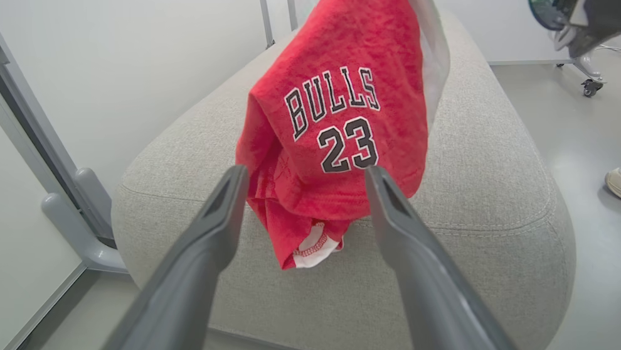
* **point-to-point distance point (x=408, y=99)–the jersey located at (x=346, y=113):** 40 millimeters.
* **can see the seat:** Yes.
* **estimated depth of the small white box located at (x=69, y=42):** Not in the image.
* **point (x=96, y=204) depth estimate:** 651 millimeters.
